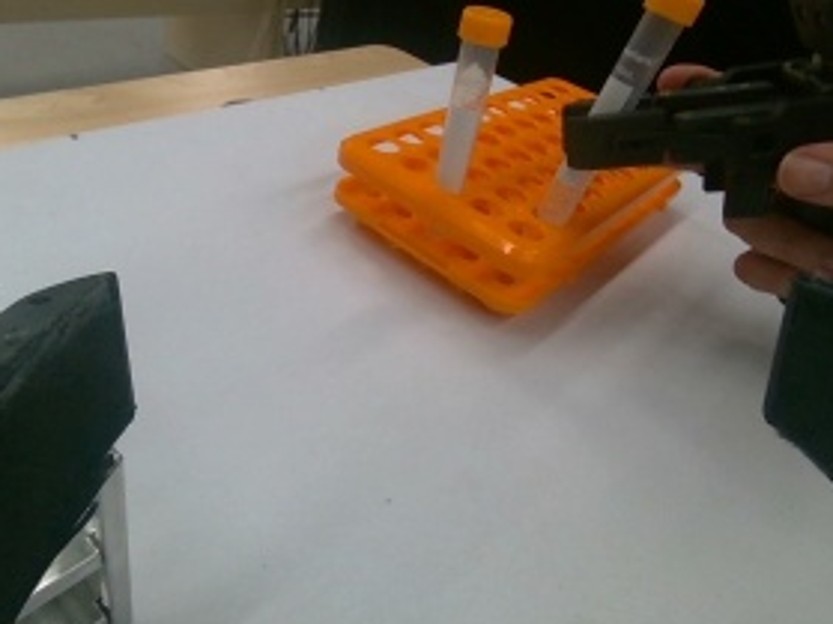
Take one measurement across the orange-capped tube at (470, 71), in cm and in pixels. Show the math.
Physical span ≈ 7.8 cm
Edges: (439, 179), (490, 7)
Span in pixels = √((490 − 439)² + (179 − 7)²) = 179 px
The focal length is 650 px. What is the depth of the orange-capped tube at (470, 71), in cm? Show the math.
Depth = focal length × physical span / span in pixels = 650 × 7.8 / 179 = 28.3 cm
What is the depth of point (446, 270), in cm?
31.7
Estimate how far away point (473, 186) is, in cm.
32.2
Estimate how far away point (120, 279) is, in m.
0.291
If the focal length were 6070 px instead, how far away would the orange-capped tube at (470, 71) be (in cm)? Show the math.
Depth = focal length × physical span / span in pixels = 6070 × 7.8 / 179 = 264.5 cm
